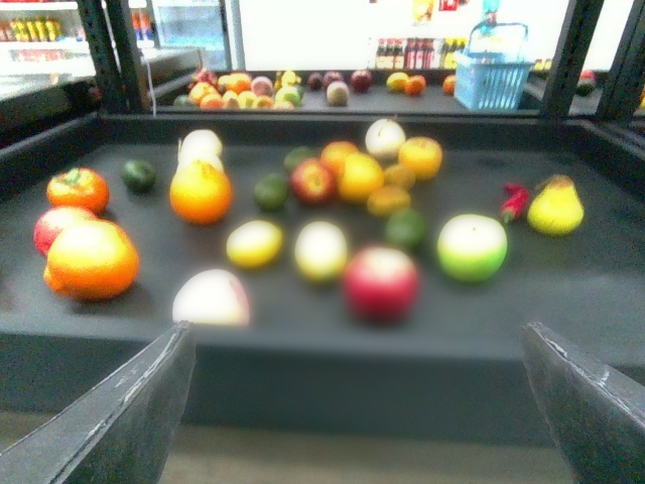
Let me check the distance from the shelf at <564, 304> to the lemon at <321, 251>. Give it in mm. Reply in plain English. I get 305 millimeters.
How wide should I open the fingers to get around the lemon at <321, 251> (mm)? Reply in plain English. I'd estimate 69 millimeters.
